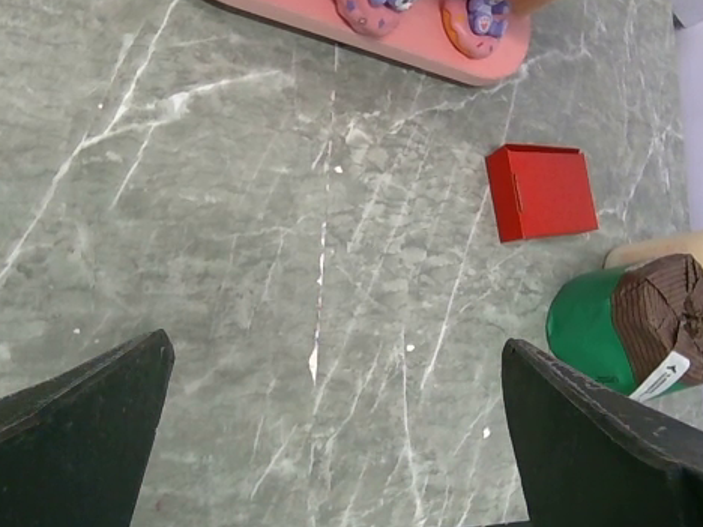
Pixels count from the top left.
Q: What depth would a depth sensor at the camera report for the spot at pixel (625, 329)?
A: 480 mm
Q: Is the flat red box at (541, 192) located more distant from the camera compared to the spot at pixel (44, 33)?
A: Yes
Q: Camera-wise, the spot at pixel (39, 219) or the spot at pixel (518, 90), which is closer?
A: The spot at pixel (39, 219)
